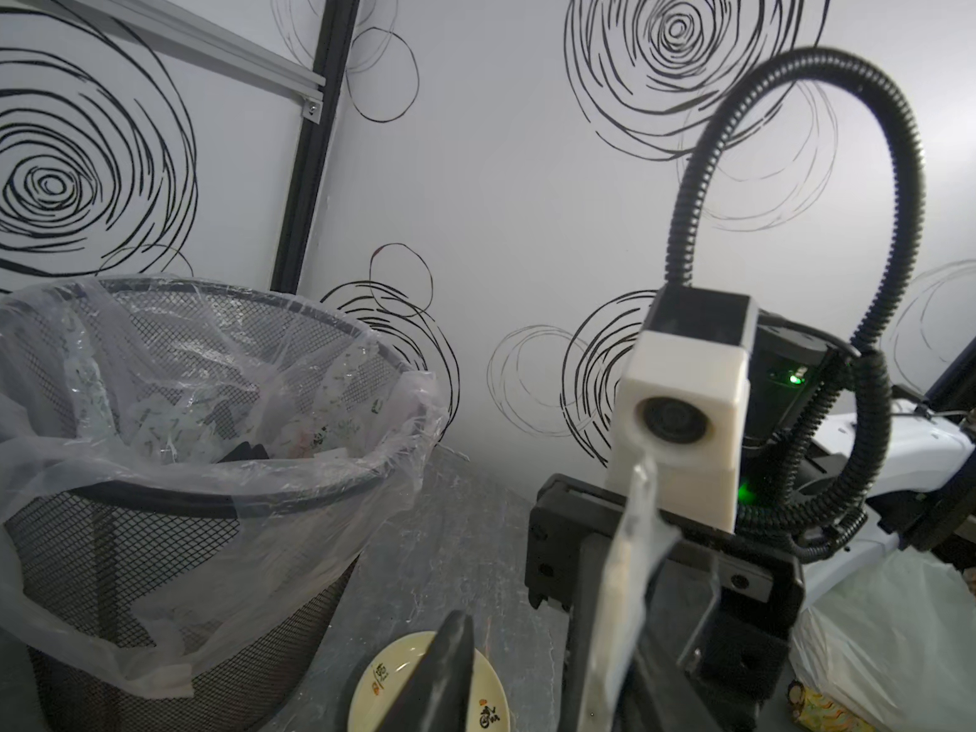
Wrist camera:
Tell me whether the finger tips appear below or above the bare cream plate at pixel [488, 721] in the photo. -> above
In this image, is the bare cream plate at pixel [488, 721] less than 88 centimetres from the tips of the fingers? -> yes
